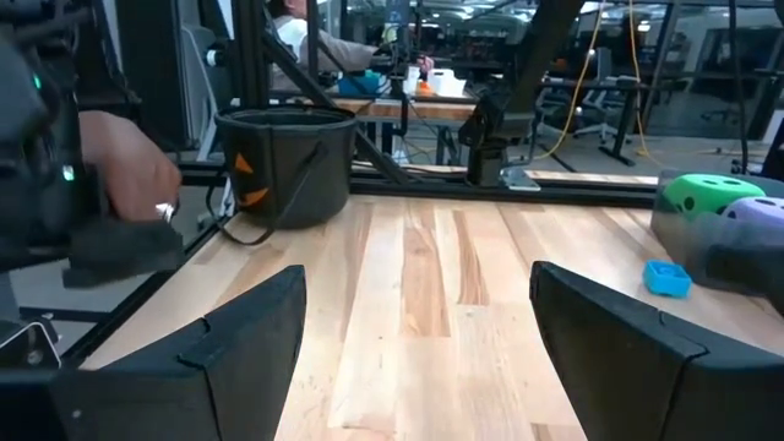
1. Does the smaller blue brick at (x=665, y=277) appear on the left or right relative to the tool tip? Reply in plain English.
To center on the smaller blue brick at (x=665, y=277), the arm must translate right.
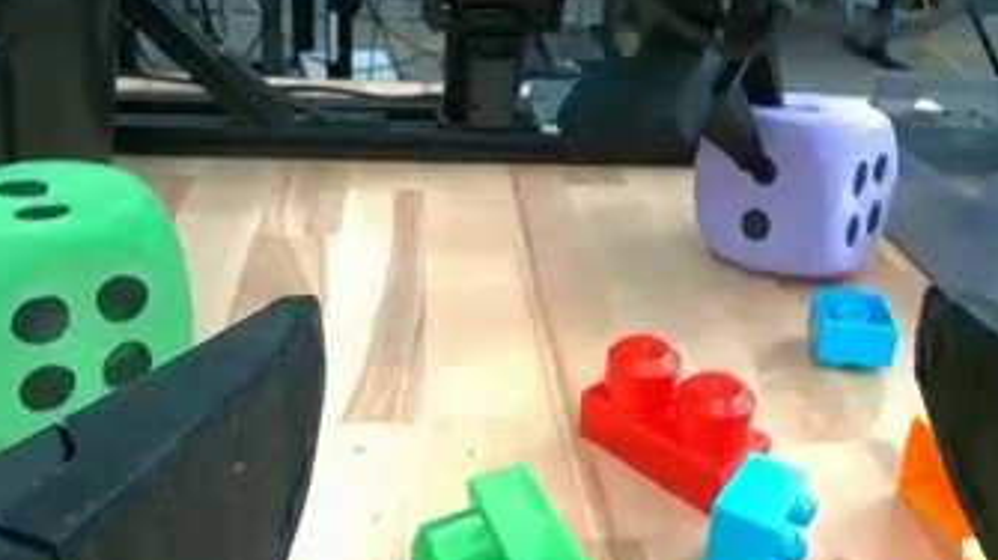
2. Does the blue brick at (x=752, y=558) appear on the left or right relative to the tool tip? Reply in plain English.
To center on the blue brick at (x=752, y=558), the arm must translate right.
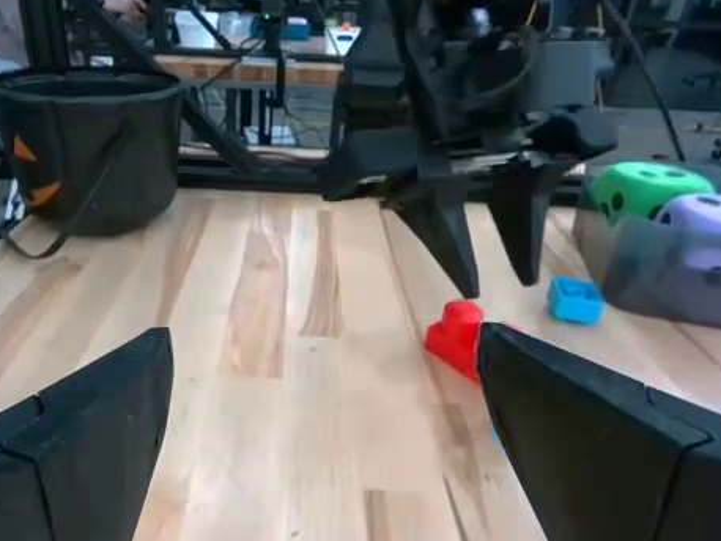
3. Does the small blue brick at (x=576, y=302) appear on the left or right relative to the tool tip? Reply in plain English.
To center on the small blue brick at (x=576, y=302), the arm must translate right.
